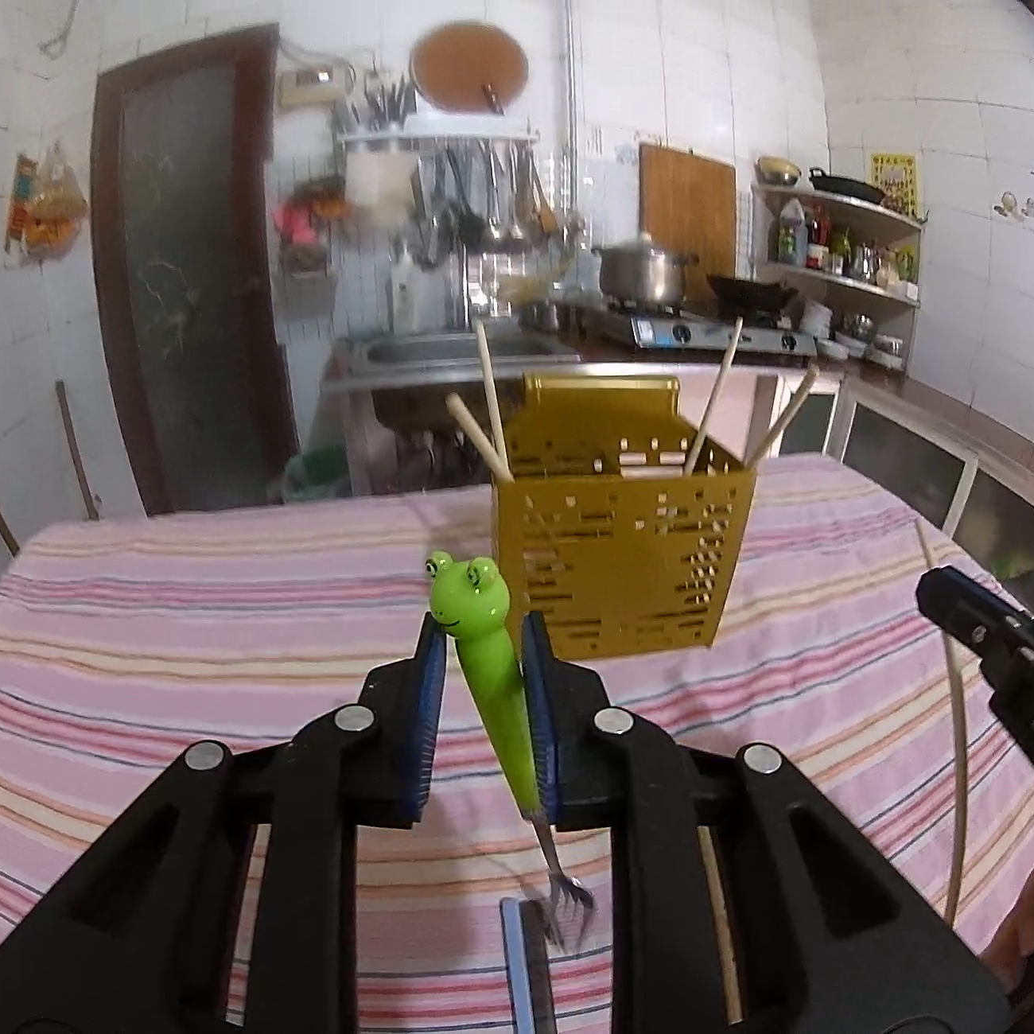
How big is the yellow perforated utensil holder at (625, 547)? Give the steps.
True span ≈ 18.2 cm
Edge pixels: (621, 656), (626, 378)
Apparent span = √((626 - 621)² + (656 - 378)²) = 278 px
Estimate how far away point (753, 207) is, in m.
1.472
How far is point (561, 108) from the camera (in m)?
1.193
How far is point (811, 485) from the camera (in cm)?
49.4
